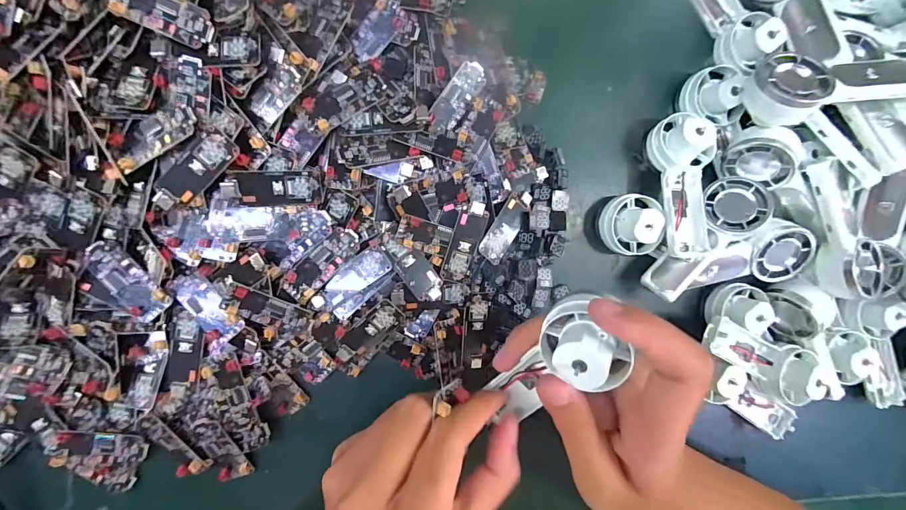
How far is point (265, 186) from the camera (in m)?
0.221
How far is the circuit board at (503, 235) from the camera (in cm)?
26.3
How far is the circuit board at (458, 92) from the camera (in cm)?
24.8
